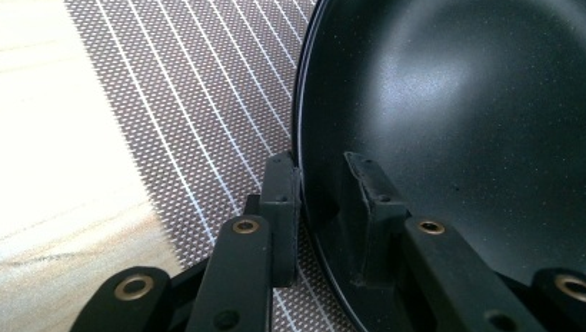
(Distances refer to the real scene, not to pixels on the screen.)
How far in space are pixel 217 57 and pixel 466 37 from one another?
0.119 m

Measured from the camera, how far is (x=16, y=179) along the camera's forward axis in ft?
0.327

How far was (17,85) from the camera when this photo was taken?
110 mm

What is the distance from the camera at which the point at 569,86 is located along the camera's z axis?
6.37 inches

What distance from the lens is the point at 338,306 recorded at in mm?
113

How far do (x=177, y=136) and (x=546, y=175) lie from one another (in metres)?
0.183

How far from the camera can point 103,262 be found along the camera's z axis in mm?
100

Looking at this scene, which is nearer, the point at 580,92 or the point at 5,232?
the point at 5,232

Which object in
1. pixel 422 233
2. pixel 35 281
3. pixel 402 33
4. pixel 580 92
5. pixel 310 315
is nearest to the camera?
pixel 422 233

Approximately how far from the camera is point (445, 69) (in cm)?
14.8

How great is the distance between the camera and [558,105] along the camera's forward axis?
0.532 ft

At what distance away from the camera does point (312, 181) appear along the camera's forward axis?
4.26 inches

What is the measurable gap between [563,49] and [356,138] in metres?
0.126

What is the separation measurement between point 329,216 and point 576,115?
0.509ft

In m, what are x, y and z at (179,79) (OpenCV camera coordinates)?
(-0.049, -0.038, 0.135)

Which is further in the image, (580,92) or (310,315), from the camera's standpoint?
(580,92)

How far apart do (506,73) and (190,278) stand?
0.174 meters

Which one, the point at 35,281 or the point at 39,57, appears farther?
the point at 39,57

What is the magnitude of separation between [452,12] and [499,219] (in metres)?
0.100

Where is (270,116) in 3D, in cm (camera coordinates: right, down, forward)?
(-1.0, -2.3, 14.5)

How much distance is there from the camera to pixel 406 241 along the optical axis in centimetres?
6.8

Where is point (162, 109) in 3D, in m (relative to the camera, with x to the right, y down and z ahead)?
(-0.053, -0.023, 0.127)

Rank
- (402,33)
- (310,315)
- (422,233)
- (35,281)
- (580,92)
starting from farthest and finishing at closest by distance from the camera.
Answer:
1. (580,92)
2. (402,33)
3. (310,315)
4. (35,281)
5. (422,233)
